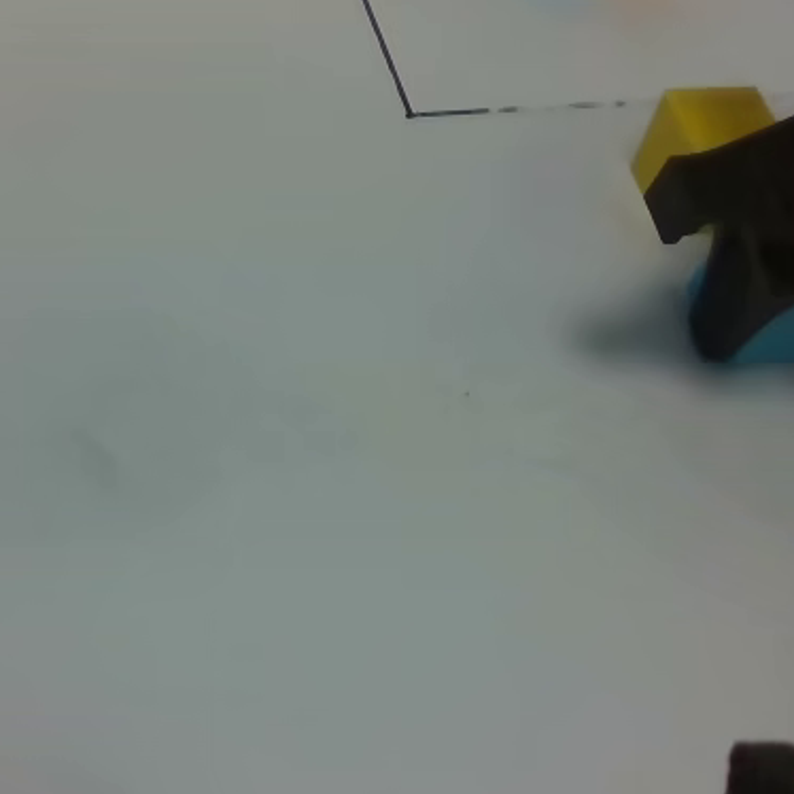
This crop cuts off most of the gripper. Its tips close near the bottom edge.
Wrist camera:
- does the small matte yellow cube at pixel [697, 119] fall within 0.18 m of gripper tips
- no
